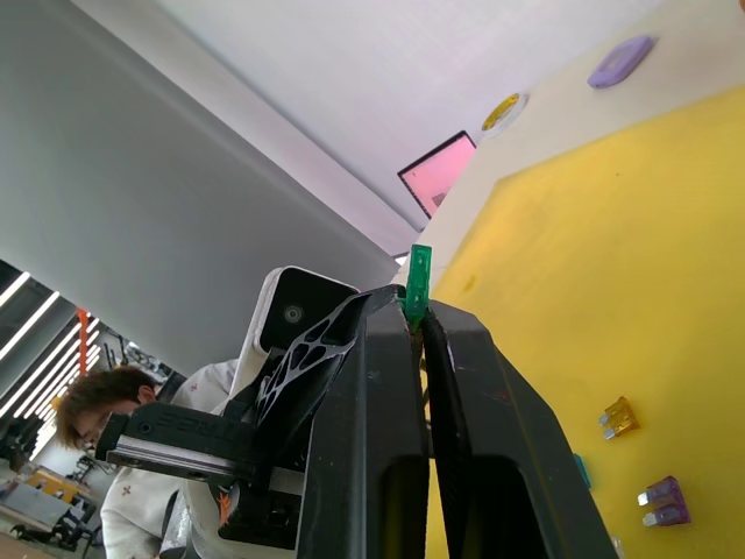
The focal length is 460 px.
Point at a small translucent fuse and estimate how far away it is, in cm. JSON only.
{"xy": [619, 419], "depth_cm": 22.3}
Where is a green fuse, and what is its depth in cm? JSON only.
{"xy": [420, 259], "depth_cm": 9.6}
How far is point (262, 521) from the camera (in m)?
0.13
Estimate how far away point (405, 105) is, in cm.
103.1
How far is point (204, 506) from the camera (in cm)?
14.2
